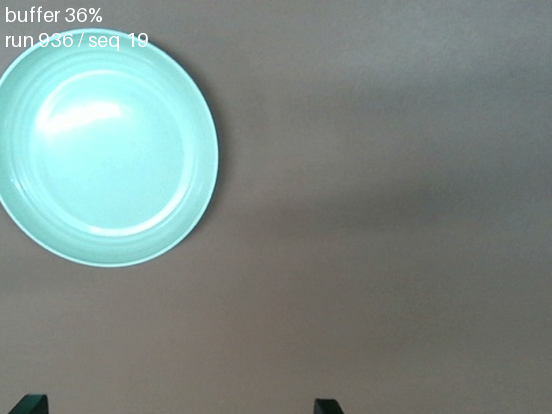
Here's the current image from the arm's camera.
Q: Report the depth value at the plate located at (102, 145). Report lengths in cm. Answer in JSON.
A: {"value_cm": 40.0}
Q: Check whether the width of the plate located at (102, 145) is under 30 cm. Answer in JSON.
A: {"value": true}
